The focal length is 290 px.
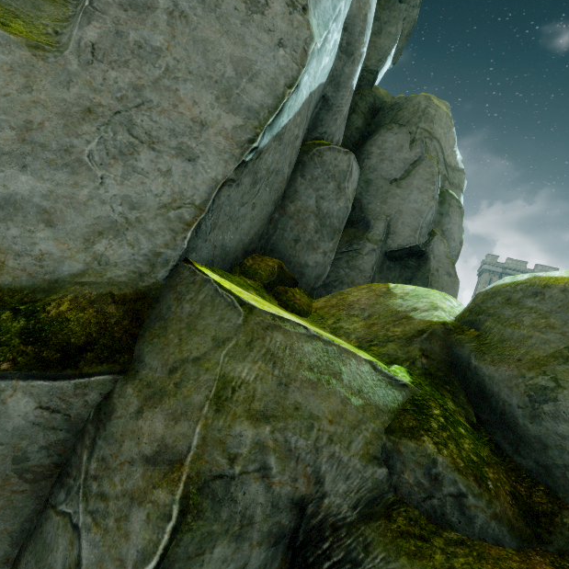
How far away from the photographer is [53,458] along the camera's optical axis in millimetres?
2438

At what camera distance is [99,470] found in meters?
2.16

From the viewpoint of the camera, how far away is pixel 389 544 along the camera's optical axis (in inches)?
82.8

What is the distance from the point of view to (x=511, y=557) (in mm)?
2008

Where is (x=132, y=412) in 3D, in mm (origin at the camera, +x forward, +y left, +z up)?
(2352, 1217, -1028)

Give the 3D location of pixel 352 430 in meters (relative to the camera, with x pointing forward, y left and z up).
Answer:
(2.46, -0.57, -1.23)

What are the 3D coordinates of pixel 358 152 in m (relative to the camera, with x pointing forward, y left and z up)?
(9.89, -2.50, 4.42)

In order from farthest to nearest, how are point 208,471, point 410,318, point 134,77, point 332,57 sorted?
point 332,57, point 410,318, point 134,77, point 208,471

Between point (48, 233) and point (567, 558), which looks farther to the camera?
point (48, 233)

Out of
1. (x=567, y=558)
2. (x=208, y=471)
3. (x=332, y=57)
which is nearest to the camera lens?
(x=208, y=471)

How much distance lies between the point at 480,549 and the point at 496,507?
0.31 m

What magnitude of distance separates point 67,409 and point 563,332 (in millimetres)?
4672

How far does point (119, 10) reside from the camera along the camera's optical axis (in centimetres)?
354

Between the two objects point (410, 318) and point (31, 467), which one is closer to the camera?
point (31, 467)

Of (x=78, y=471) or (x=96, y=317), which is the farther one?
(x=96, y=317)

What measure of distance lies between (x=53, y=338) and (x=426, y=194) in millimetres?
8997

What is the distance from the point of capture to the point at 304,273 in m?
6.59

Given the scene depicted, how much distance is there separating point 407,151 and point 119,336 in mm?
9484

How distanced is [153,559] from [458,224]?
32.8 feet

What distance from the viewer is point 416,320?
4.36m

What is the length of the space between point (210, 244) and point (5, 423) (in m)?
2.75

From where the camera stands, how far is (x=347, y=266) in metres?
8.14

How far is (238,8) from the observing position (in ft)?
12.9
